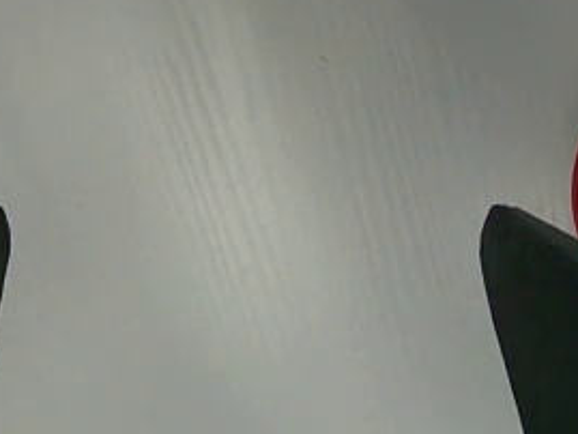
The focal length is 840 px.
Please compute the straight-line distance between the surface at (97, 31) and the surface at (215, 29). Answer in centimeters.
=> roughly 4.2 centimeters
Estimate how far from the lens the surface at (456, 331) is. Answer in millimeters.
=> It's 292 millimeters away.
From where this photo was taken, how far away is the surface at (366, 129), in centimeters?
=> Roughly 27.2 centimeters from the viewpoint.
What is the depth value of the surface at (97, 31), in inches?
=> I'd estimate 11.0 inches.
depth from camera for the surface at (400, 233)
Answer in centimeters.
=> It's roughly 28.3 centimeters from the lens.
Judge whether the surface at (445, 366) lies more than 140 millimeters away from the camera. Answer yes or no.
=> Yes
